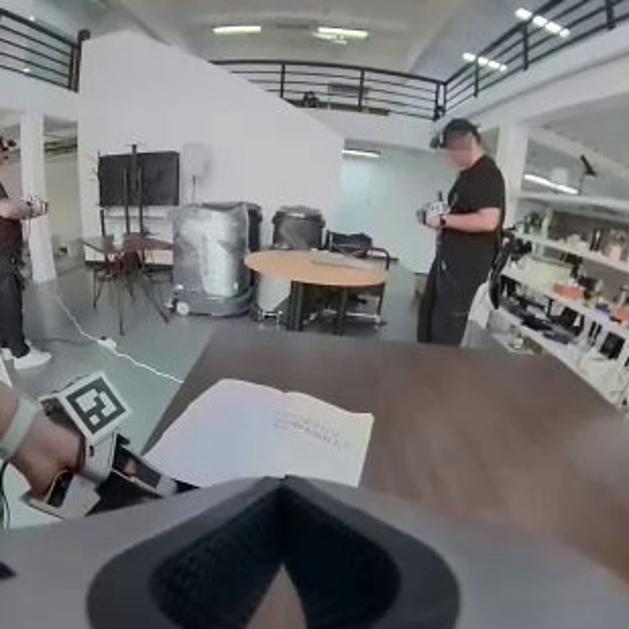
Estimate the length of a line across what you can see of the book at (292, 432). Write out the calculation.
Actual size ≈ 36.4 cm
Opposite edges: (163, 432), (371, 432)
Size in the image = 371 - 163 = 208 px
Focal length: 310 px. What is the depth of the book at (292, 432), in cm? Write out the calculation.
Depth = focal length × actual size / size in the image = 310 × 36.4 / 208 = 54.2 cm
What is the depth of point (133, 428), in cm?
153.1
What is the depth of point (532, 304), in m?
2.82
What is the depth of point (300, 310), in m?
2.01
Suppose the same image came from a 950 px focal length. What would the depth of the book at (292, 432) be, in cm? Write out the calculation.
Depth = focal length × actual size / size in the image = 950 × 36.4 / 208 = 166.2 cm
